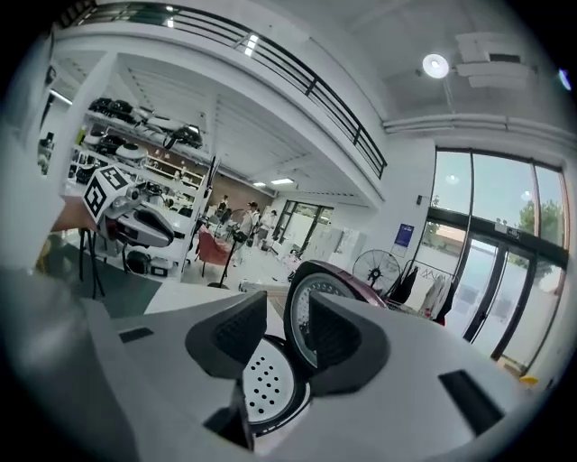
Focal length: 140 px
[request] How far does the camera sit from the spot at column 195, row 119? Roughly is fine.
[reply] The depth is 2.2 metres.
[request] How far apart, point to point, are the spot at column 286, row 139 and the spot at column 378, row 112? Roughly is fine.
[reply] About 2.9 metres, straight-line.
[request] Find the depth of the spot at column 177, row 194. Roughly is fine.
[reply] Somewhere near 4.1 metres.
[request] So how far is the spot at column 195, row 119 from the spot at column 376, row 241? Roughly is fine.
[reply] Best guess: 4.9 metres.
[request] Distance of the spot at column 286, row 139 from the lens? Roughly is fine.
[reply] Somewhere near 2.3 metres.
[request] Please estimate how far the spot at column 177, row 194 lies from the spot at column 379, row 188. Roughly is fine.
[reply] I get 6.2 metres.
[request] How much distance separates the camera from the spot at column 376, row 241? Roughly is fine.
[reply] 2.8 metres from the camera.
[request] Where along the depth axis is the spot at column 379, row 188, counting from the camera? Roughly is fine.
[reply] Depth: 2.6 metres.
